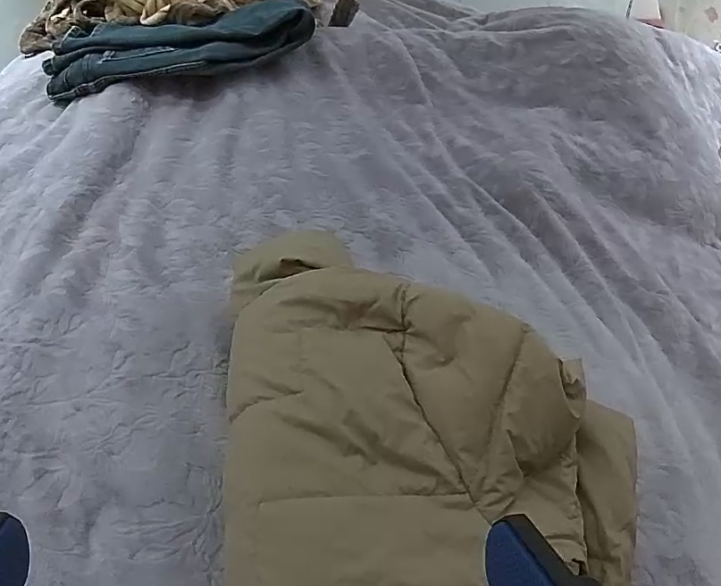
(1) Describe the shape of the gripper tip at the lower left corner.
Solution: Rounded at the end
(2) What is the distance between the camera and the tan puffer jacket at pixel [392, 481]?
Solution: approximately 37.5 cm
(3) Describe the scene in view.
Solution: A folded tan puffer garment lies on a rumpled pale lavender-grey cover. Farther back are folded blue jeans and a bundle of patterned brown and cream fabric. The dark blue tips of a gripper show at the bottom edge.
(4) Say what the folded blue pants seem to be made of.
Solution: They seem to be made of denim.
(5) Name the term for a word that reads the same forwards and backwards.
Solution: A palindrome
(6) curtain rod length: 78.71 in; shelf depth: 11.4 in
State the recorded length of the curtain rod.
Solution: The curtain rod's recorded length is 78.71 in.
